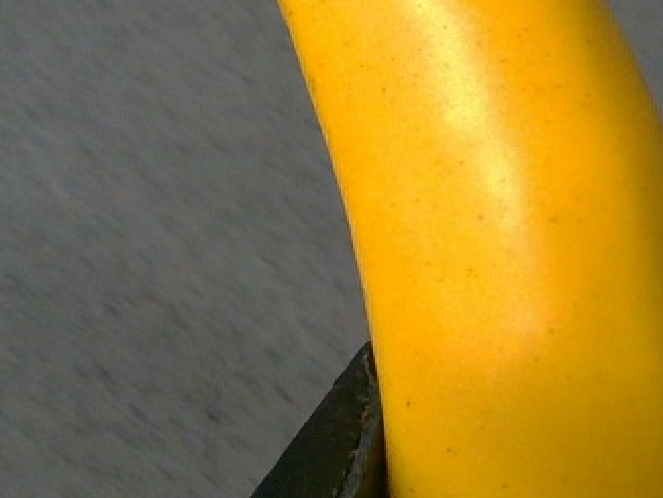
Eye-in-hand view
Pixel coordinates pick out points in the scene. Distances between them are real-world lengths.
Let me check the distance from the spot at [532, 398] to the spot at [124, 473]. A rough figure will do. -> ~23 cm
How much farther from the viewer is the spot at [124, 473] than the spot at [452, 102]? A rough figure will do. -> ~20 cm
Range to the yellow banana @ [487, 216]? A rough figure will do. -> ~7 cm
